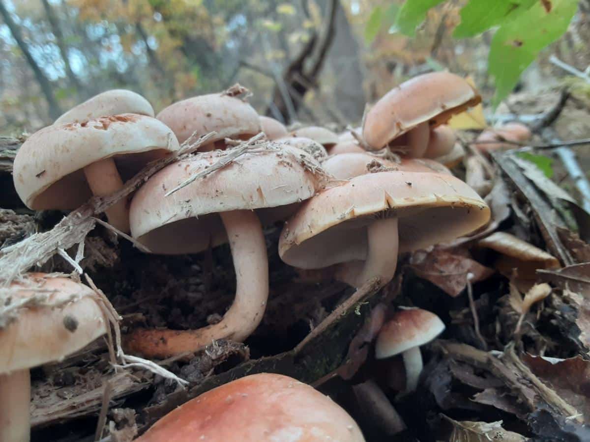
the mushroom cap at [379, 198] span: 6.4 centimetres
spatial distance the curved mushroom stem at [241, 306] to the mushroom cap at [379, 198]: 6.2 centimetres
